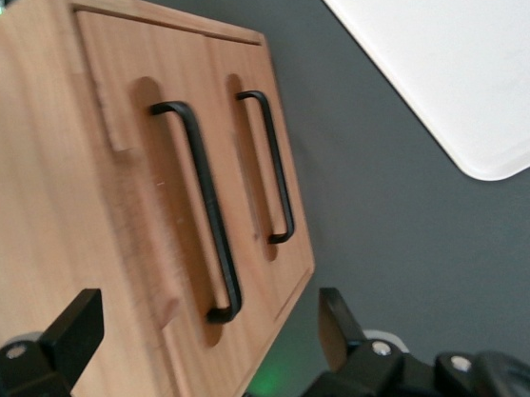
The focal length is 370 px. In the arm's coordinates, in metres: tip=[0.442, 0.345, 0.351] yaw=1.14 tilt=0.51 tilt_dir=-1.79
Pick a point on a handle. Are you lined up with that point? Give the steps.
Handle: at (218, 315)
Spot straight below the gripper: (361, 149)
Offset right in the picture: about -0.051 m
Offset up in the picture: about -0.083 m
Picture right, in the arm's axes = (cos(yaw), sin(yaw)) = (cos(1.14), sin(1.14)) = (0.418, 0.909)
Picture up, in the arm's axes = (-sin(yaw), cos(yaw)) = (-0.909, 0.418)
Move = offset right * picture right + offset up * picture up = -0.051 * (0.418, 0.909) + (-0.083) * (-0.909, 0.418) = (0.054, -0.081) m
Target = tip + move = (0.442, 0.345) + (0.054, -0.081) = (0.496, 0.264) m
Distance to move = sqrt(0.054^2 + (-0.081)^2) = 0.097 m
Lined up (within 0.02 m)? 0.097 >= 0.02, so no
